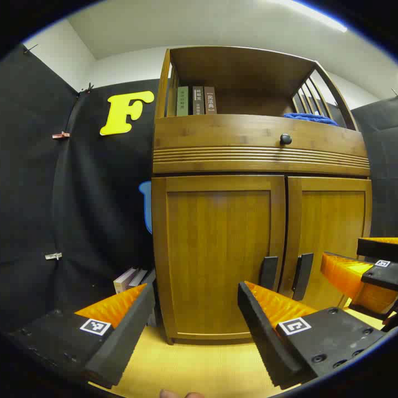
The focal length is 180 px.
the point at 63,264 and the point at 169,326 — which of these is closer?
the point at 169,326

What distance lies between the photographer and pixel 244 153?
0.355 meters

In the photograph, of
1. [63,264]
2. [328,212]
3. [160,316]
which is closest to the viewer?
[328,212]

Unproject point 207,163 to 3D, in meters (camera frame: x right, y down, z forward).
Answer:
(0.018, -0.083, 0.357)

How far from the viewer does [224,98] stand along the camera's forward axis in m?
0.727

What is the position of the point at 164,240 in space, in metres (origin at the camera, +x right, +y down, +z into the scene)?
(-0.072, 0.099, 0.356)

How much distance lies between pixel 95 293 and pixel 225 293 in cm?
81.5

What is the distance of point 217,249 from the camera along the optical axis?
1.171 ft

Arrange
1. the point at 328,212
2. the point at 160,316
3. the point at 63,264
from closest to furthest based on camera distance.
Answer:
1. the point at 328,212
2. the point at 160,316
3. the point at 63,264

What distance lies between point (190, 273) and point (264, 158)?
0.327m

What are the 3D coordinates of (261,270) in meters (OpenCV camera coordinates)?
(0.134, 0.171, 0.333)

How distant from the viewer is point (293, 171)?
13.60 inches

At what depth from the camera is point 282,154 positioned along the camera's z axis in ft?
1.143

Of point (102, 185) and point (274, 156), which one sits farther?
point (102, 185)

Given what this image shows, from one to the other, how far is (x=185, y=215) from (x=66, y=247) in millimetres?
781

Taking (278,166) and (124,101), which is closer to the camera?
(278,166)

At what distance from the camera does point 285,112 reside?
725 mm

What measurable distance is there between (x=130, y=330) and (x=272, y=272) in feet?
1.037

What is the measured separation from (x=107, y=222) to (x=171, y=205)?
1.843ft

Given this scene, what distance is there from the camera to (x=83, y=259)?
72.9 cm

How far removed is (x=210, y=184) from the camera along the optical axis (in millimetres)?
354

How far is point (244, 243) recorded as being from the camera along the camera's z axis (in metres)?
0.353

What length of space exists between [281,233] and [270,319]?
11.85 inches
